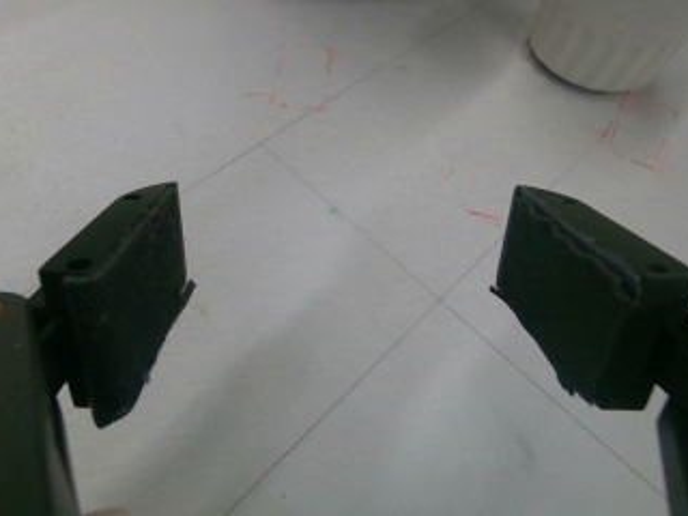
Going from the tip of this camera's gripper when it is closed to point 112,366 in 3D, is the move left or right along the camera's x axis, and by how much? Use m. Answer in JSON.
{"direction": "left", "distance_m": 0.035}

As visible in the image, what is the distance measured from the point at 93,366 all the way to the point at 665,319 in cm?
9.1

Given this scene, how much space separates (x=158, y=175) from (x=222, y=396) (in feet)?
0.292

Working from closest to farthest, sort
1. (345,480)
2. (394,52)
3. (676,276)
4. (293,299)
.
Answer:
(676,276) < (345,480) < (293,299) < (394,52)

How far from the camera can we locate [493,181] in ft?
0.632

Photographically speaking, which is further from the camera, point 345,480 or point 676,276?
point 345,480

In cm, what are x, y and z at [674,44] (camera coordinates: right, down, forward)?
(13.5, -8.8, 20.0)

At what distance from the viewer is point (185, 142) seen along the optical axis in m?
0.183

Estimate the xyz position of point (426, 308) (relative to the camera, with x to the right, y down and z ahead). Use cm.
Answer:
(2.8, 1.7, 16.0)

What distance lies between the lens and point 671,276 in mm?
74

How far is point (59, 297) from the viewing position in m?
0.070

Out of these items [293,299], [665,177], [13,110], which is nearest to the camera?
[293,299]

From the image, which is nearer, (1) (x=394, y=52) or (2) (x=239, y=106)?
(2) (x=239, y=106)

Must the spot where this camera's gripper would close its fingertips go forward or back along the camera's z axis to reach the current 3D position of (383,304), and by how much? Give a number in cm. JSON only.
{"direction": "forward", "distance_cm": 5.1}

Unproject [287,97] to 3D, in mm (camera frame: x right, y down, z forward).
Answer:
(-25, -70, 202)

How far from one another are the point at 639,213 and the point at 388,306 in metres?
0.112

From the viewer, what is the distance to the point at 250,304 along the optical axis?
0.152 meters

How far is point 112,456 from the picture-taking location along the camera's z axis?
12.4 centimetres

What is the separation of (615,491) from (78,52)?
261mm

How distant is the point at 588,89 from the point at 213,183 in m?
0.180

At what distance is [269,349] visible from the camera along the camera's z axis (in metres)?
0.146

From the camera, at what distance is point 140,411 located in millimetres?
131

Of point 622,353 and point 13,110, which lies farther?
point 13,110

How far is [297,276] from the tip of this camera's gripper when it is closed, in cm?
5.5

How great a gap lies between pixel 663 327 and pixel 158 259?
0.291 feet

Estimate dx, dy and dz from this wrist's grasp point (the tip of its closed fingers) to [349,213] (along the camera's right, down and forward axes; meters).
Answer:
(0.005, -0.012, 0.068)

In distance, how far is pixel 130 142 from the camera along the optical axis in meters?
0.180
